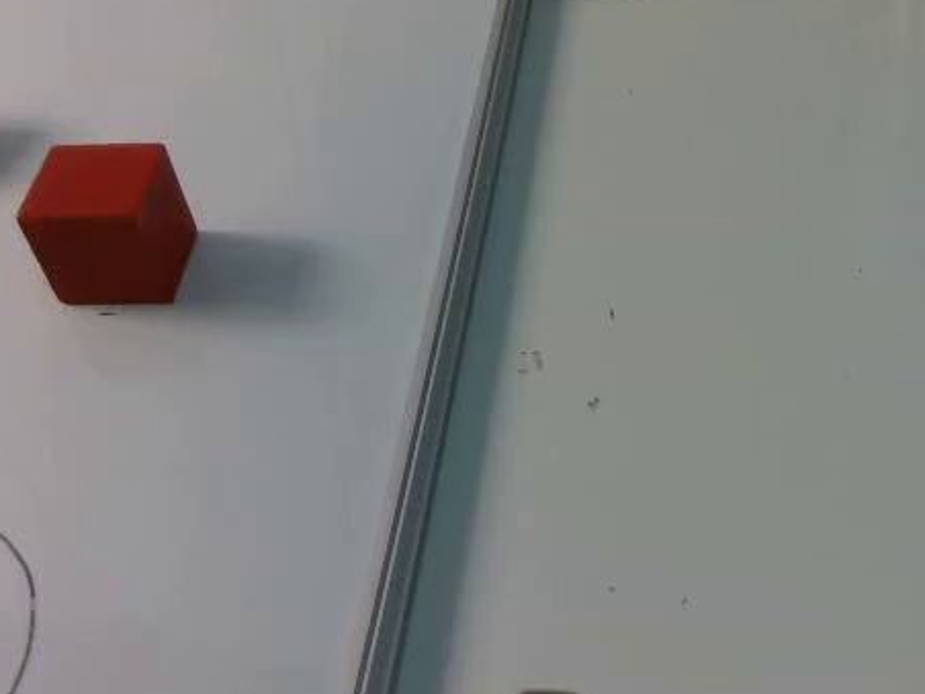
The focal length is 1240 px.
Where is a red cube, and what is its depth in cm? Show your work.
Pixel: (107, 224)
Endpoints: (21, 227), (193, 221)
Size in the image = sqrt((193 - 21)**2 + (227 - 221)**2) = 172 px
True size ~ 7.3 cm
Depth = focal length * true size / size in the image = 1240 * 7.3 / 172 = 52.6 cm
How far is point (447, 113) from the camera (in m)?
0.634
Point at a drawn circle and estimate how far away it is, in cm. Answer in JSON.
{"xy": [15, 588], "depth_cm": 45.9}
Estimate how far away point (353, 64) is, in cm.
66.5
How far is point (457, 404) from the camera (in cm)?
51.9
